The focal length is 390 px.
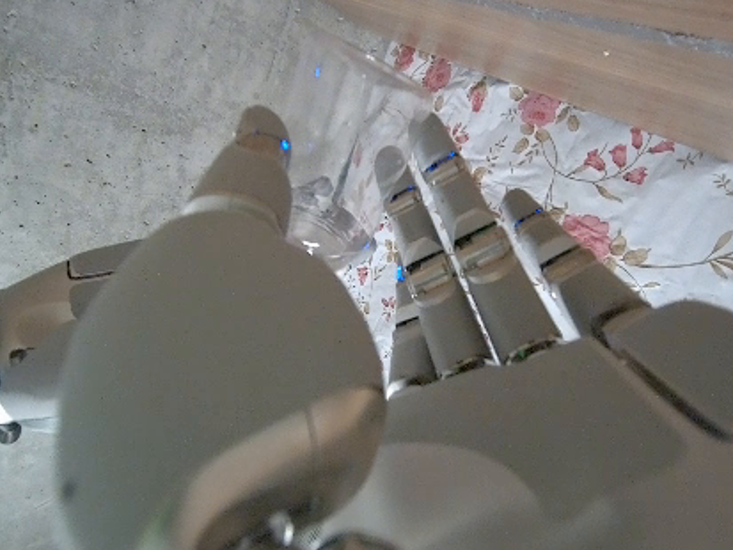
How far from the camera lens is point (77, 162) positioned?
65.3 centimetres

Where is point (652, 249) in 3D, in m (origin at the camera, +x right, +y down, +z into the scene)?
(0.333, -0.027, 0.446)

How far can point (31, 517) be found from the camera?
964mm

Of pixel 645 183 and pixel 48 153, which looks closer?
pixel 645 183

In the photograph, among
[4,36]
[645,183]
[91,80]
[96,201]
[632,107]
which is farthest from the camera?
[96,201]

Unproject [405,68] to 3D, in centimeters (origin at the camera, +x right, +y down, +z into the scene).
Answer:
(7.3, -34.8, 72.3)

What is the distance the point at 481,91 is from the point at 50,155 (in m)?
0.68

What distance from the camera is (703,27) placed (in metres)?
0.20

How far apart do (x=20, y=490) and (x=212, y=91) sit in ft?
2.99

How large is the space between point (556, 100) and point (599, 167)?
0.11 meters

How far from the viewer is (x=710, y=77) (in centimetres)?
24.5

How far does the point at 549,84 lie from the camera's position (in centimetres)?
46.8

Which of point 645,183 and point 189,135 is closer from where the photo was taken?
point 645,183

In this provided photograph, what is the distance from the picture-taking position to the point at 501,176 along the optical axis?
0.59 meters

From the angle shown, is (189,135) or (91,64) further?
(189,135)

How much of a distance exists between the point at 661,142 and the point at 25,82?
83.2cm

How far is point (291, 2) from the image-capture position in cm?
71.1

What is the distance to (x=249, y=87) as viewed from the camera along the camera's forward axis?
29.25 inches

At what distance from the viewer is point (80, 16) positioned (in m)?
0.57

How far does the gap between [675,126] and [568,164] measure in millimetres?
147

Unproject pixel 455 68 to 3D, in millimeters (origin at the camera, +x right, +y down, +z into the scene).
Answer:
(148, -314, 649)

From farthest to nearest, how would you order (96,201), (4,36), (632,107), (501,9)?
(96,201) → (4,36) → (632,107) → (501,9)

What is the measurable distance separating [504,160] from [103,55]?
616mm
